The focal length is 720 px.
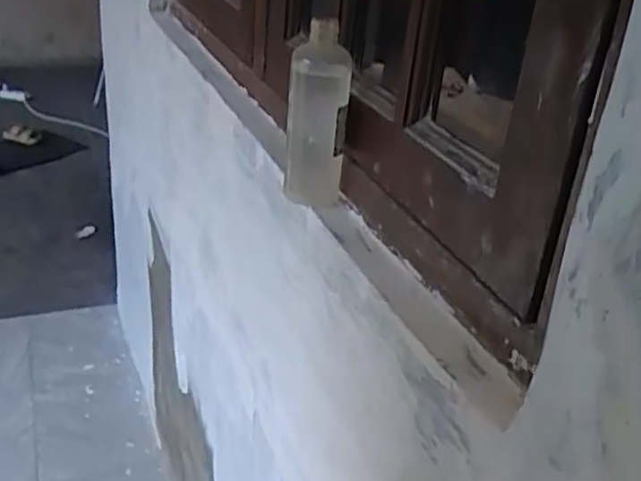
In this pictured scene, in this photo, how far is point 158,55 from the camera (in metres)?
1.116

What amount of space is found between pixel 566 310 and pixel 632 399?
4.7 centimetres

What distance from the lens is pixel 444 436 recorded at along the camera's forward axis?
0.439 meters

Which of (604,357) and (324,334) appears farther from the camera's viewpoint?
(324,334)

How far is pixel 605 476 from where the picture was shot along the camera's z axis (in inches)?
12.35

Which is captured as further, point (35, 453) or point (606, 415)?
point (35, 453)

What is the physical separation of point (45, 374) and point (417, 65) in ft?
6.228

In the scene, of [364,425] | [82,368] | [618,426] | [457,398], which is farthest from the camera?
[82,368]

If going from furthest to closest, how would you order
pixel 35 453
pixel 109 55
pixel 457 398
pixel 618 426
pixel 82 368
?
pixel 82 368, pixel 35 453, pixel 109 55, pixel 457 398, pixel 618 426

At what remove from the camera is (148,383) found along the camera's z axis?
2067 mm

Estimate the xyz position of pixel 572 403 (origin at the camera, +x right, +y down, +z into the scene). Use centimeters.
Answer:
(11.7, 7.5, 33.1)

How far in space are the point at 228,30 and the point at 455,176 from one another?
0.496m

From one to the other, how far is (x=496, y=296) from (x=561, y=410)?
0.104m

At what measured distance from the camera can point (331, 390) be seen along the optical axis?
623 mm

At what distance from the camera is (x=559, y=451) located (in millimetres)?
339

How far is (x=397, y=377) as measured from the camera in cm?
48.8

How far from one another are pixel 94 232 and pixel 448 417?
2465 mm

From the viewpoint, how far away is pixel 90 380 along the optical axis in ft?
6.736

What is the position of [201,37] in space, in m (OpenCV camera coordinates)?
(-0.164, -0.281, 0.988)

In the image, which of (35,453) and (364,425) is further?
(35,453)

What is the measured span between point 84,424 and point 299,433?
1385 mm

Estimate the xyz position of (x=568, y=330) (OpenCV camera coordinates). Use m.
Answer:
(0.113, 0.041, 0.325)

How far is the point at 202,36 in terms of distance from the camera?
0.982 metres
